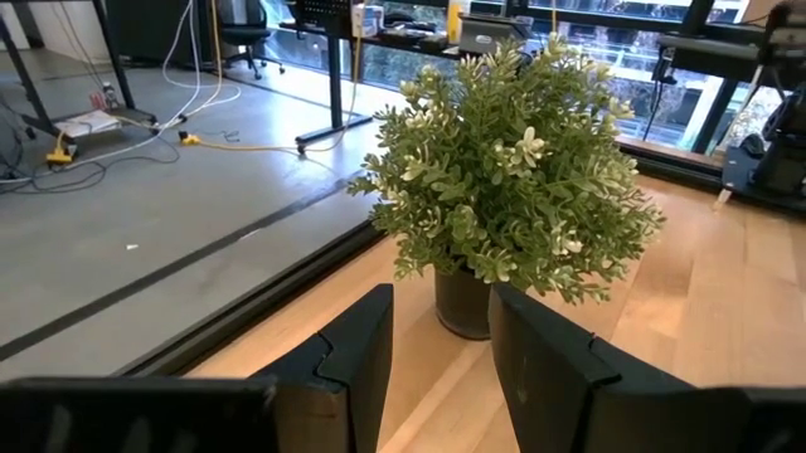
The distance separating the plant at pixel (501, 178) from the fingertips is 0.133 m.
